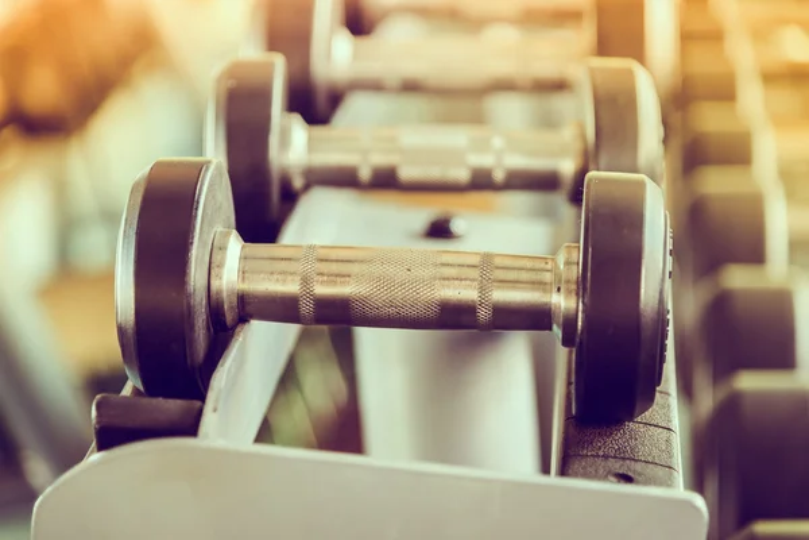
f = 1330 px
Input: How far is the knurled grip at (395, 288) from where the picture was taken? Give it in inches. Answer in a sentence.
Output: In camera coordinates, the knurled grip at (395, 288) has a depth of 21.8 inches.
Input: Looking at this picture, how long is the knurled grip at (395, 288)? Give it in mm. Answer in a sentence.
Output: The object referred to as the knurled grip at (395, 288) is roughly 131 millimeters long.
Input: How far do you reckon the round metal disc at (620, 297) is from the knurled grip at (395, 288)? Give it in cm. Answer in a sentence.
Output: Measured in 3D, the distance from the round metal disc at (620, 297) to the knurled grip at (395, 288) is 9.5 centimeters.
